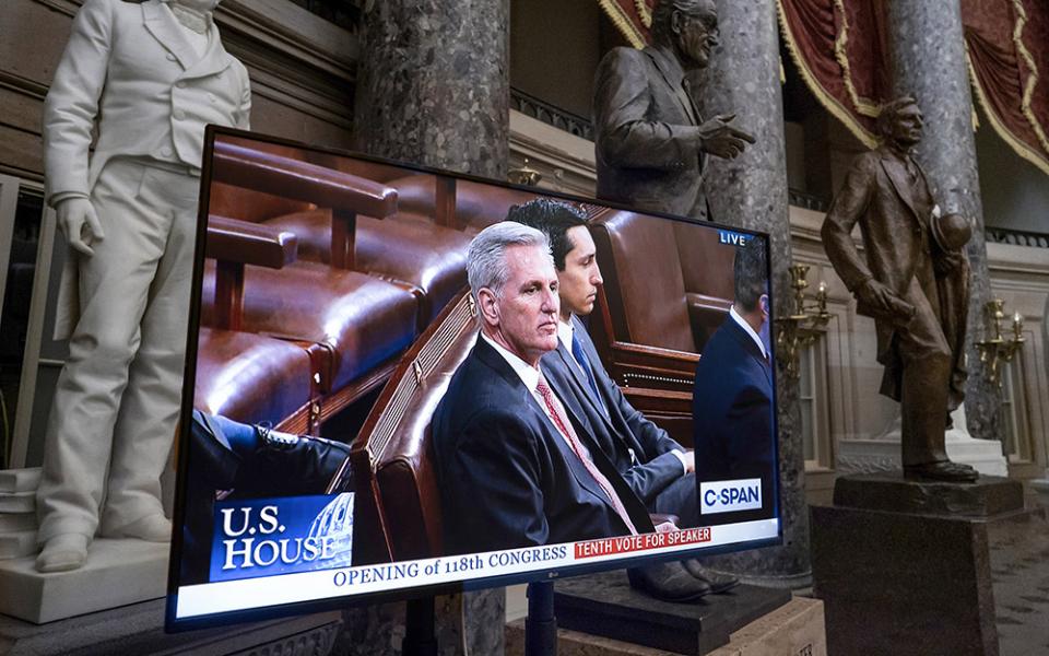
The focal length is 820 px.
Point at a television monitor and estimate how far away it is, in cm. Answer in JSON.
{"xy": [381, 367], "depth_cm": 172.5}
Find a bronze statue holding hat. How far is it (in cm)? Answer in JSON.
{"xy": [907, 287], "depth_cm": 434.2}
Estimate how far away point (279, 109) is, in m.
4.413
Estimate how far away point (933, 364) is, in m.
4.230
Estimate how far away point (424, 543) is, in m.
1.714
